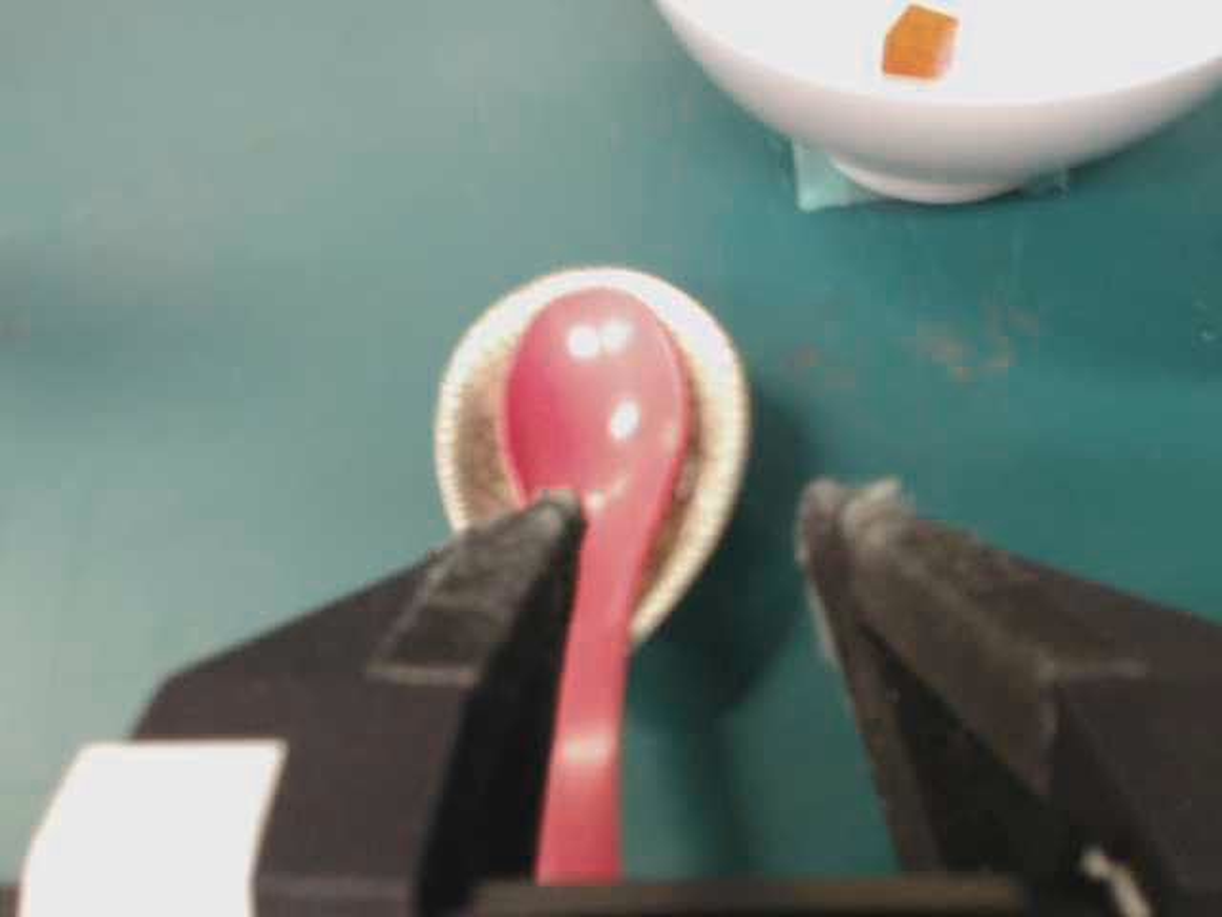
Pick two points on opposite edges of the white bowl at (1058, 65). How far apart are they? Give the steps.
Real size ≈ 9.0 cm
Opposite edges: (737, 101), (1201, 101)
Apparent size = 1201 - 737 = 464 px
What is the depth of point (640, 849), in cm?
22.9
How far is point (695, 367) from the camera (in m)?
0.257
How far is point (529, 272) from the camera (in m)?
0.308
